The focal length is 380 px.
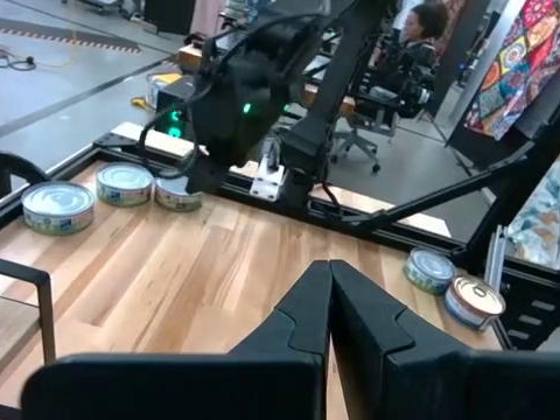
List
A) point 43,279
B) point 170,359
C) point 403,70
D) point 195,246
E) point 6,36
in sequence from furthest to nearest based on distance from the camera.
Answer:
point 6,36, point 403,70, point 195,246, point 43,279, point 170,359

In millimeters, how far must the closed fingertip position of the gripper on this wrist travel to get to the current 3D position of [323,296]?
30

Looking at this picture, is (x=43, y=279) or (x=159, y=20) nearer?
(x=43, y=279)

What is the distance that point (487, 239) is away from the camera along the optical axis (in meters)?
0.667

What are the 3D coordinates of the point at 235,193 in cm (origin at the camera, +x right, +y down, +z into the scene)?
(-8.2, -3.1, 70.4)

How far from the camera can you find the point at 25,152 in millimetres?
2218

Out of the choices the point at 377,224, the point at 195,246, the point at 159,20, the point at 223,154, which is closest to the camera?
the point at 223,154

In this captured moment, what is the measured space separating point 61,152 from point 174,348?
2.294 meters

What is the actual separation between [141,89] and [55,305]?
3.427m

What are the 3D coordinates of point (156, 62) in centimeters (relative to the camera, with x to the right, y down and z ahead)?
(-136.4, -164.1, 426.6)

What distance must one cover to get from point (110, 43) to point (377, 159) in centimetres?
330.8

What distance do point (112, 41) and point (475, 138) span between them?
168.62 inches

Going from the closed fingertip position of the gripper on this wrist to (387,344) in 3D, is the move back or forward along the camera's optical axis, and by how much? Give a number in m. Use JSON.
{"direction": "back", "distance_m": 0.049}

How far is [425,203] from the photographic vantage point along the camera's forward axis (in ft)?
2.175

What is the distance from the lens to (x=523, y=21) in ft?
12.189

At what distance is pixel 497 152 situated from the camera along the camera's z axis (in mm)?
3626

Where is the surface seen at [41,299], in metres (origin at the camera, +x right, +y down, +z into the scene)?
(-0.148, 0.056, 0.240)

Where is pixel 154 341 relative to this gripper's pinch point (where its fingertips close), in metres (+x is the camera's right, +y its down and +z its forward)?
(-0.154, 0.126, 0.314)

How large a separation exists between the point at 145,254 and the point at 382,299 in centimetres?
50.2

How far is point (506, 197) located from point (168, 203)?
57.4cm

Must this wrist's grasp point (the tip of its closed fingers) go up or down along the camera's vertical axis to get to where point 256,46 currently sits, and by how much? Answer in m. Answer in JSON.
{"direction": "up", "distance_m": 0.202}

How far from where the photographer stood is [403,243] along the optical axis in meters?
0.708

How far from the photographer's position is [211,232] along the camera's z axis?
2.004 feet

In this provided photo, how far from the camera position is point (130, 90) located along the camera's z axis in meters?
3.403

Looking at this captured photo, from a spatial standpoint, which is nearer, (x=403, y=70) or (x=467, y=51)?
(x=403, y=70)

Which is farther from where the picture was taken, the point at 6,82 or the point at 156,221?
the point at 6,82

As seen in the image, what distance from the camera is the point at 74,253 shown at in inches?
19.66
